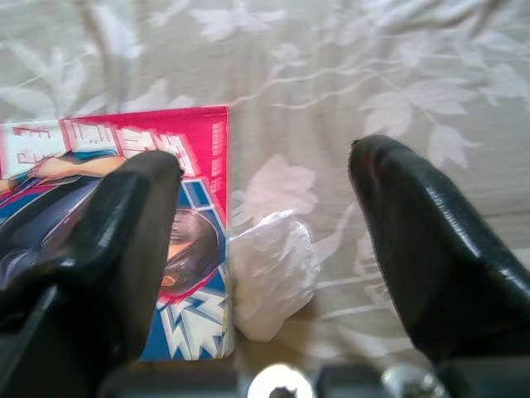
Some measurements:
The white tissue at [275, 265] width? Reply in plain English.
The estimated width of the white tissue at [275, 265] is 42 millimetres.

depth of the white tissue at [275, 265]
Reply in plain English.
In camera coordinates, the white tissue at [275, 265] has a depth of 169 millimetres.

